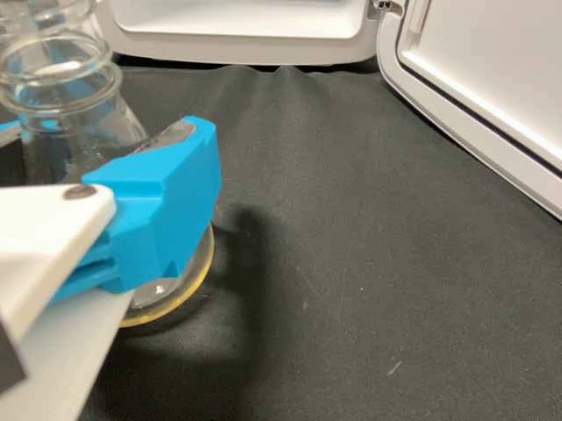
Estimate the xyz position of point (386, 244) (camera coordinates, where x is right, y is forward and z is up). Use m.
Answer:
(0.062, 0.219, -0.019)

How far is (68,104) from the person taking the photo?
0.115m

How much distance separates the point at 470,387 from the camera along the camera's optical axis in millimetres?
167

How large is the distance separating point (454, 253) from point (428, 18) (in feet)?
0.566

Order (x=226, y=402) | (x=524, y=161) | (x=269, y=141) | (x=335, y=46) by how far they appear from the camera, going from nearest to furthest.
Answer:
(x=226, y=402) < (x=524, y=161) < (x=269, y=141) < (x=335, y=46)

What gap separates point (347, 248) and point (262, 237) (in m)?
0.049

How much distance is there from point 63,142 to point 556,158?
0.792ft

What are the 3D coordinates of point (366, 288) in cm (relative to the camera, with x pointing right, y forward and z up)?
(4.6, 19.9, -4.1)

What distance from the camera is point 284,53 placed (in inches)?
13.64

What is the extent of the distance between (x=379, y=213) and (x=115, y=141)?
159 millimetres

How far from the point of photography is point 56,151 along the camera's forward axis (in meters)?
0.122

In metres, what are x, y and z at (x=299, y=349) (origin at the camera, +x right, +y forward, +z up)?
(0.010, 0.177, -0.064)

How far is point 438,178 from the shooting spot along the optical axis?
25.6cm

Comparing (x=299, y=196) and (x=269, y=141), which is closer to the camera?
(x=299, y=196)

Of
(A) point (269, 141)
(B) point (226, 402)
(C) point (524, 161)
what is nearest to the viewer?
(B) point (226, 402)

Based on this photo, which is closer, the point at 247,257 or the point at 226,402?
the point at 226,402

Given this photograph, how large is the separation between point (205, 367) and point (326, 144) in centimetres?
17.5

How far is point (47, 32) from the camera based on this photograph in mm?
107

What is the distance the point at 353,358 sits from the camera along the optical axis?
0.574 feet

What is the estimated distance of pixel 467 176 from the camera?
0.257 metres

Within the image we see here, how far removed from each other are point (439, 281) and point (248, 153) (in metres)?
0.150

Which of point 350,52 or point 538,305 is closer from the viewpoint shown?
point 538,305

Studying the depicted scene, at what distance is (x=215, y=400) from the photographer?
0.162m
